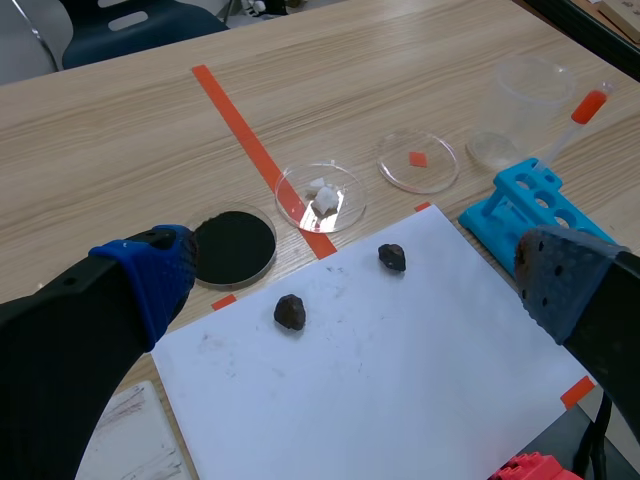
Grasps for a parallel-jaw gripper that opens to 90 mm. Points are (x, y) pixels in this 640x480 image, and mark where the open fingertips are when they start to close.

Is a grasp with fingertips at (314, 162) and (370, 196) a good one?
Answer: No

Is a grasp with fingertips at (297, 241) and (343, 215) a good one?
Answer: No

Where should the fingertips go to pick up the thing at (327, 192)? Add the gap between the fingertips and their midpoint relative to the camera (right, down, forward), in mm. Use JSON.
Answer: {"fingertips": [[302, 207], [341, 188]], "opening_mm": 49, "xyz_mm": [-1, -50, 397]}

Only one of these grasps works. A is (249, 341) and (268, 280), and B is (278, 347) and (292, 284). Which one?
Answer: B

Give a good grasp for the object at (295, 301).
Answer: [[261, 316], [317, 314]]

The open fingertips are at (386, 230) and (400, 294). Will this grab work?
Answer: Yes

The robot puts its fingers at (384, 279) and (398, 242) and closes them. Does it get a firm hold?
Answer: Yes

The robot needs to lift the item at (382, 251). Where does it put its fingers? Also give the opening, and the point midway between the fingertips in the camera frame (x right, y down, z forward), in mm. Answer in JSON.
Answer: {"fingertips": [[366, 250], [417, 271]], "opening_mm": 50, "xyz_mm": [62, 13, 361]}

